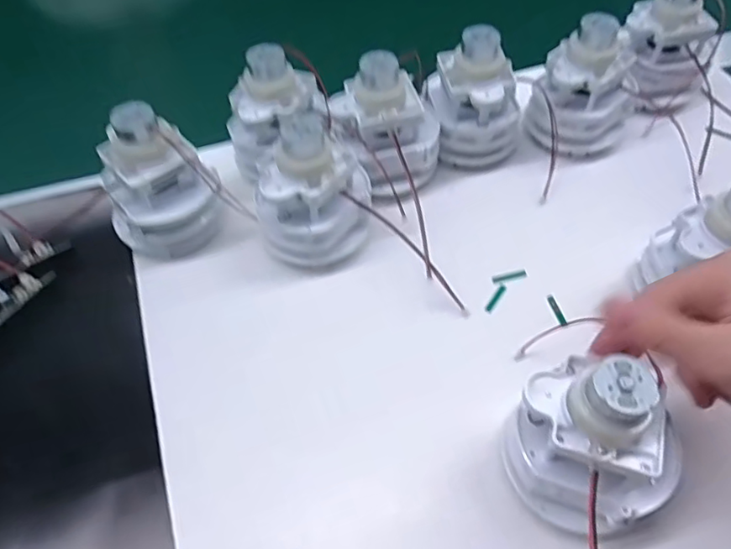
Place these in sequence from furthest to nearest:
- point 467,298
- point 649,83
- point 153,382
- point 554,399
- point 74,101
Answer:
point 74,101 > point 649,83 > point 467,298 > point 153,382 > point 554,399

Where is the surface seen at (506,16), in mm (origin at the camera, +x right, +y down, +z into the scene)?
(259, -474, 1048)

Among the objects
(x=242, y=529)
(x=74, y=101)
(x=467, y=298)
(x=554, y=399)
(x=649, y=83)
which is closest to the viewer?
(x=554, y=399)

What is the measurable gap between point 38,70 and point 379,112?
1530 millimetres

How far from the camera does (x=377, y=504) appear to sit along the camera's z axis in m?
0.275

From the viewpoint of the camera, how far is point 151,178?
1.079 ft

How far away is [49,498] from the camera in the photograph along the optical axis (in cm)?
27.8

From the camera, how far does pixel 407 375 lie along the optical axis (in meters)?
0.318

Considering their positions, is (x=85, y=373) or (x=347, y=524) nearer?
(x=347, y=524)

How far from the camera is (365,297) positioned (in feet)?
1.149

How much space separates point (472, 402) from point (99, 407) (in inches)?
7.79

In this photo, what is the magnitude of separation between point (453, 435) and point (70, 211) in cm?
27.9

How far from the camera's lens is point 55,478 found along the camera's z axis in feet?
0.930

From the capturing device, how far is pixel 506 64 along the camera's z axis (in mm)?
368

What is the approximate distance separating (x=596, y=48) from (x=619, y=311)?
0.700 feet

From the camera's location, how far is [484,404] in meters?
0.302

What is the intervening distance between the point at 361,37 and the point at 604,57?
0.943 metres

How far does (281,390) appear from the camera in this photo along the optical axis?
0.314m

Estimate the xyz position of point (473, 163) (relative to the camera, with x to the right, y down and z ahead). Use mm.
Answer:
(77, -79, 404)

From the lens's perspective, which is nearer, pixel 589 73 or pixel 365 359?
pixel 365 359

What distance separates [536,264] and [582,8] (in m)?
0.820

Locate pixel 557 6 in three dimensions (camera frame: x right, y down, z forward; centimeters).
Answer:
(33.2, -46.4, 98.7)

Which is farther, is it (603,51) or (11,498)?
(603,51)
